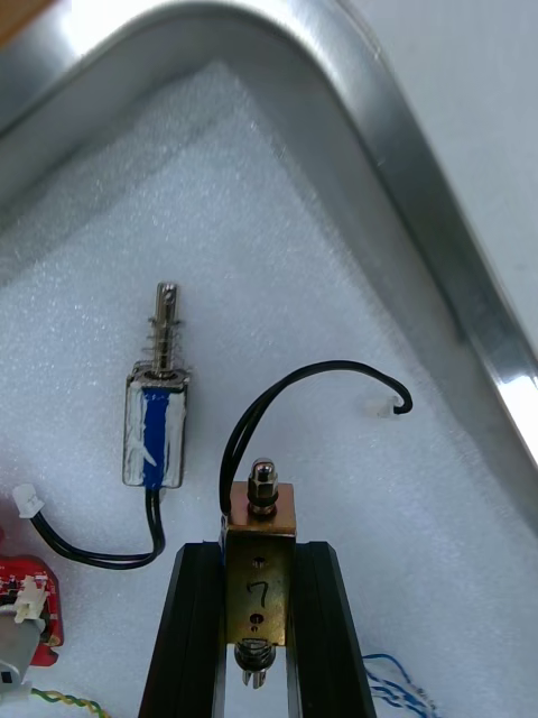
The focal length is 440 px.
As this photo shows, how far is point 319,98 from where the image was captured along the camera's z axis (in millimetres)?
86

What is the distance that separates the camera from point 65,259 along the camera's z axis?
11.2cm

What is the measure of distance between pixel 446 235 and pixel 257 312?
51 millimetres

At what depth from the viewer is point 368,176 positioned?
8.9 cm

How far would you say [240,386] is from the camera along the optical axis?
0.125 metres

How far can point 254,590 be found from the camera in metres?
0.089

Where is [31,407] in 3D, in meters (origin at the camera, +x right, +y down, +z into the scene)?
(-0.063, 0.017, 0.122)

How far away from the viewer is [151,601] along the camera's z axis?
5.69 inches

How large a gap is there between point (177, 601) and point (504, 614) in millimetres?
138

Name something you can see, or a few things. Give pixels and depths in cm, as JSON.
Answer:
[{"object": "metal tray", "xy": [432, 218], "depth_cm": 8.9}]

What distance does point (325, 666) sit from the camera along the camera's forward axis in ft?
0.222

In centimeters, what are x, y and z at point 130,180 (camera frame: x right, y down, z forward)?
(-3.1, -4.1, 10.8)

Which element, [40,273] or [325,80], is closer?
[325,80]

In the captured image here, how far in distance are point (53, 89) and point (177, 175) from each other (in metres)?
0.034

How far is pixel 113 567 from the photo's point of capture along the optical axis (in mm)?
138

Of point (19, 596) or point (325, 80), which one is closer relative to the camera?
point (325, 80)

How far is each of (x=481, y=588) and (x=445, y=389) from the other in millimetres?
80

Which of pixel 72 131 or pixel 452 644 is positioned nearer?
pixel 72 131
